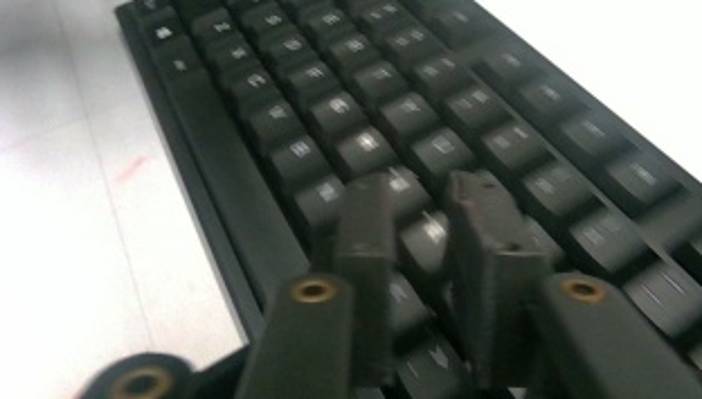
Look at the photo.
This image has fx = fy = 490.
point (433, 330) depth from viewpoint: 12 cm.
closest to lens, point (622, 224) or point (676, 43): Point (622, 224).
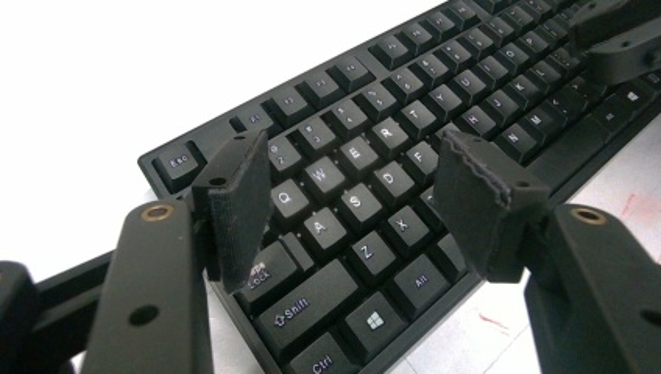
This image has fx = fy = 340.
point (512, 208) depth from viewpoint: 8 cm.
closest to lens, point (560, 108) or point (594, 77): Point (594, 77).
